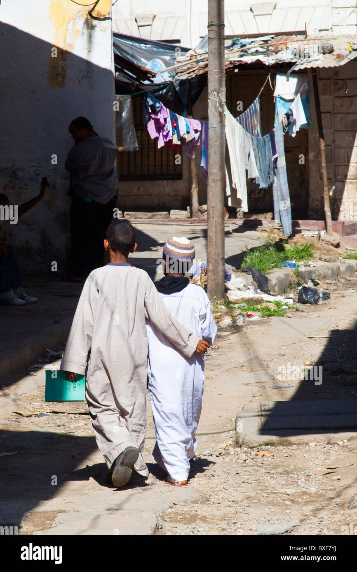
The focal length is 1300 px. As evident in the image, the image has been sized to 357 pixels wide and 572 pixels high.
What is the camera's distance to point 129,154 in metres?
30.4

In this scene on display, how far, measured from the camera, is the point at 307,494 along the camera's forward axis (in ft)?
21.6

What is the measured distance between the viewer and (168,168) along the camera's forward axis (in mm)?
29922

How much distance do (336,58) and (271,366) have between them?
11.9 m

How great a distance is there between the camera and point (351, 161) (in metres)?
26.1

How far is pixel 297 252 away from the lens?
22062mm

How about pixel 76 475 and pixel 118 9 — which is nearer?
pixel 76 475

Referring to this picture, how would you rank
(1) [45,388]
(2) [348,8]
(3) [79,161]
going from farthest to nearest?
(2) [348,8] → (3) [79,161] → (1) [45,388]

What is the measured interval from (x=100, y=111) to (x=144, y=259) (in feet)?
8.37

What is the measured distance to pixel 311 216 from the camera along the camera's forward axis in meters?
27.1

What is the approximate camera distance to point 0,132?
16.6 m

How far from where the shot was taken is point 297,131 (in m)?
26.4

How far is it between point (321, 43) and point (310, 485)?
17.5 metres

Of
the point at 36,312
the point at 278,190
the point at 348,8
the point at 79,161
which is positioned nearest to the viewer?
the point at 36,312

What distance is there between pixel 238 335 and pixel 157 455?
7.00 metres

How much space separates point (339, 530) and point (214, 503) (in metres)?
1.03

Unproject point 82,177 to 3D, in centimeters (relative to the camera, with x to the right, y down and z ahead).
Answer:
(-118, -133, 1598)

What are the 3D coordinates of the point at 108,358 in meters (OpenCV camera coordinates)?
(-0.36, 0.37, 6.60)

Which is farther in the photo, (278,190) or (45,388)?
(278,190)

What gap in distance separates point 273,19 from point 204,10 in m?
1.72

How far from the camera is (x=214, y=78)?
593 inches

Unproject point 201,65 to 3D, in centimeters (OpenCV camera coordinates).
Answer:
(43, -416, 2447)

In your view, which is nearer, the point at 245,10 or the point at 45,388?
the point at 45,388
